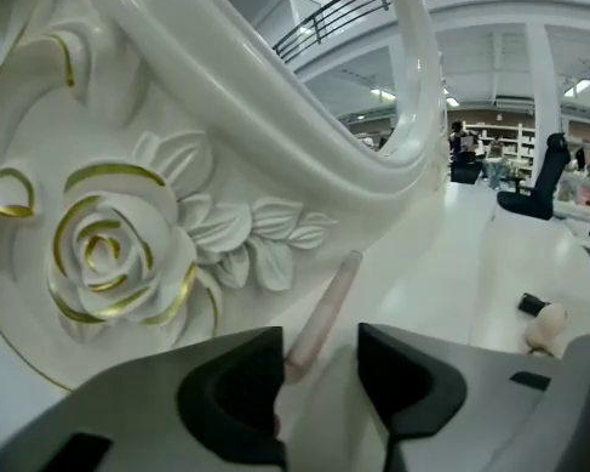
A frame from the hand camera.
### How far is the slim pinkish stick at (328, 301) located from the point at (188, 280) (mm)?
~99mm.

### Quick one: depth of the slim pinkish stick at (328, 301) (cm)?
~13.6cm.

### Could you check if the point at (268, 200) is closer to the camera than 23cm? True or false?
True.

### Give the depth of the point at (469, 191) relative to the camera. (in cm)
~31.6cm.

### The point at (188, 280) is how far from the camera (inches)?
~3.2in.

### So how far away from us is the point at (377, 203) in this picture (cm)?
~16.8cm.

